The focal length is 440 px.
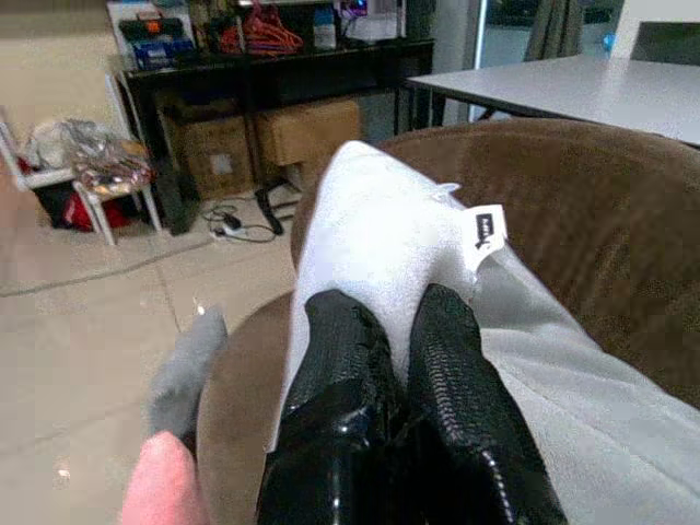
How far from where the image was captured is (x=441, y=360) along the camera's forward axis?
6.8 centimetres

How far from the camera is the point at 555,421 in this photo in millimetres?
109

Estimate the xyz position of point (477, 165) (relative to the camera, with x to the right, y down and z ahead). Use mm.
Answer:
(218, -162, 756)

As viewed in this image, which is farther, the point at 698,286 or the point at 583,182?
the point at 583,182

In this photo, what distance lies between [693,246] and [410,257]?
0.548m

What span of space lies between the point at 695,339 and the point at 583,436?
1.442 feet

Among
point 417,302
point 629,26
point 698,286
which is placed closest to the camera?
point 417,302

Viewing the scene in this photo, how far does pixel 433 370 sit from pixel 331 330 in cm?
1.7

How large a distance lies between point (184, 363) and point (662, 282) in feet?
2.345

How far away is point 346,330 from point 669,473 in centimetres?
9.1

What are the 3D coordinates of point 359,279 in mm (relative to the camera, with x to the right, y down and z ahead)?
(2, 4, 90)

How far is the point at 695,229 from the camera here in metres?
0.502

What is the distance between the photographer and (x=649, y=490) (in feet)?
0.326

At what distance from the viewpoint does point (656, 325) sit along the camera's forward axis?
491 millimetres

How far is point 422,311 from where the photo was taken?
0.079m

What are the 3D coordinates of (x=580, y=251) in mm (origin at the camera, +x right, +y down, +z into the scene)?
(316, -13, 605)

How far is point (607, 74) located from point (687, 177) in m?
0.648

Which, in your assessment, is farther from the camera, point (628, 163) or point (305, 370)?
point (628, 163)

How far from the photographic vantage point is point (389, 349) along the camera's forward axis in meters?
0.073

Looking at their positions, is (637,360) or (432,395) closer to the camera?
(432,395)

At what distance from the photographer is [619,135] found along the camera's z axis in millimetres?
640

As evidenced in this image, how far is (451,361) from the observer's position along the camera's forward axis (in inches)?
2.66

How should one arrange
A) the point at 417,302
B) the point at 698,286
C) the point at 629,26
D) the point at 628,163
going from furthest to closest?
1. the point at 629,26
2. the point at 628,163
3. the point at 698,286
4. the point at 417,302
